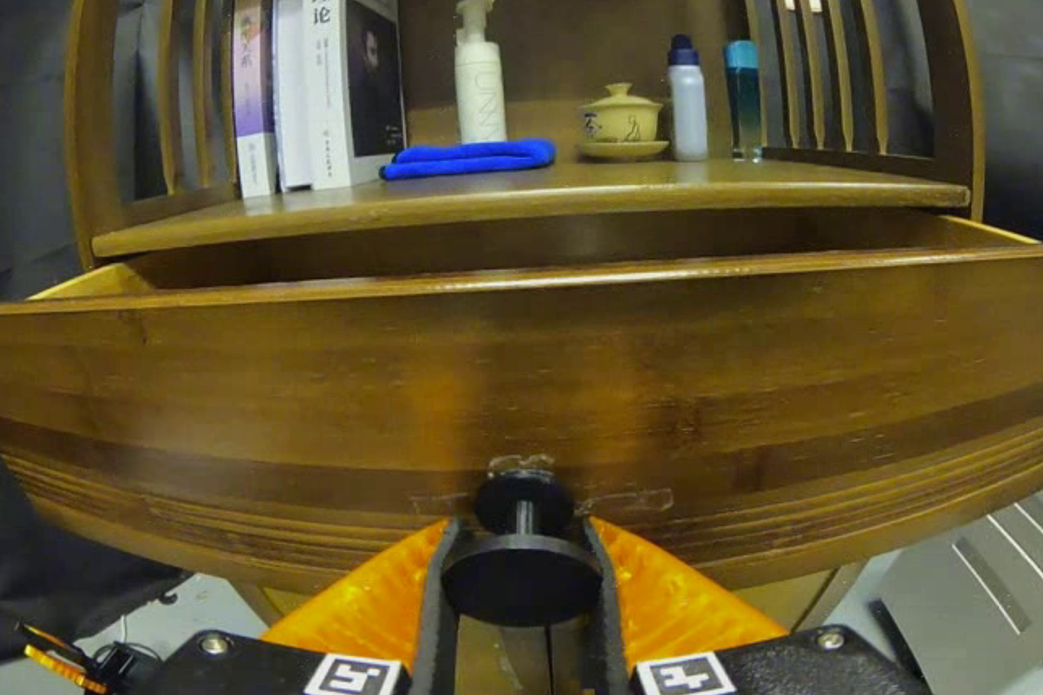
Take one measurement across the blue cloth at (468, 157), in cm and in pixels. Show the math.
True size ≈ 13.9 cm
Endpoints: (385, 164), (555, 151)
Size in pixels = √((555 - 385)² + (164 - 151)²) = 170 px
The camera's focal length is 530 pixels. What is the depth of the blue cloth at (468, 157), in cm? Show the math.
Distance = focal length × true size / size in pixels = 530 × 13.9 / 170 = 43.3 cm
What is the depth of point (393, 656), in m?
0.07
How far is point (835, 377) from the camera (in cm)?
12.1
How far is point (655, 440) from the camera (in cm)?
12.8
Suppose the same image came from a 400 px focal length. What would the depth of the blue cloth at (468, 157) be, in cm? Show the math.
Distance = focal length × true size / size in pixels = 400 × 13.9 / 170 = 32.7 cm
